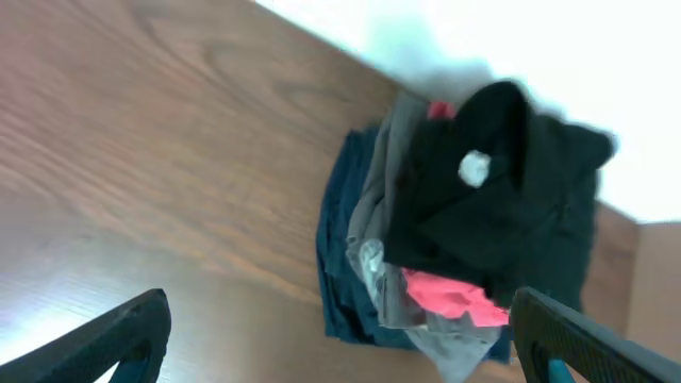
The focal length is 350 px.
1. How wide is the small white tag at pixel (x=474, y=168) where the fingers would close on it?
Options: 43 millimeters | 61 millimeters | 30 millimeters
30 millimeters
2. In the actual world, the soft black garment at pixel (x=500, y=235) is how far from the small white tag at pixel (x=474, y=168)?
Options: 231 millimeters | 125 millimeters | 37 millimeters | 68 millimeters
68 millimeters
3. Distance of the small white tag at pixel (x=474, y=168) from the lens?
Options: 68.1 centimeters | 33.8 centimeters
33.8 centimeters
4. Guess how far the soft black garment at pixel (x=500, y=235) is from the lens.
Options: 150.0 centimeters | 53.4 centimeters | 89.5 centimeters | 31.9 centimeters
31.9 centimeters
